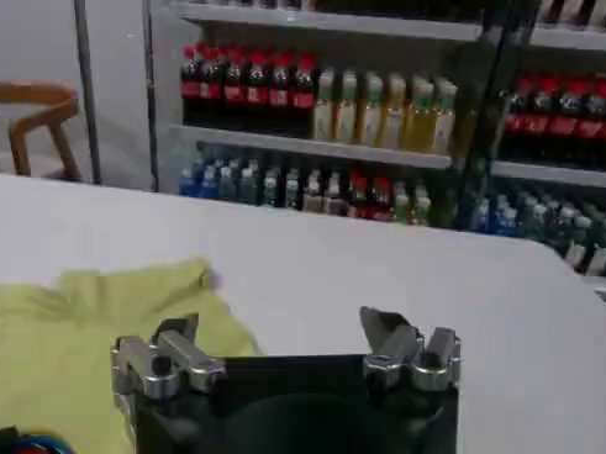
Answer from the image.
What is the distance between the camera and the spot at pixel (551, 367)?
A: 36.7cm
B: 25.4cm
A
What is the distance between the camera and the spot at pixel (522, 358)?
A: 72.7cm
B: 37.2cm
B
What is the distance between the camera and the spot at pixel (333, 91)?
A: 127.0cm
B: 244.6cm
A
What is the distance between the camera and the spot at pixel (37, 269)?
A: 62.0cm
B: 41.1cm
B
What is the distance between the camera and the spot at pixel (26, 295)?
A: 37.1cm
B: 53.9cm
A
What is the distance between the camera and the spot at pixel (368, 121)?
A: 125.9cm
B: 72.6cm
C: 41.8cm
A
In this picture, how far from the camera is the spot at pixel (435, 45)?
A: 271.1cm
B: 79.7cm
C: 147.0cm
C
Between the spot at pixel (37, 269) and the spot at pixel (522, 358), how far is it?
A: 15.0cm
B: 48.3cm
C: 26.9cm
B
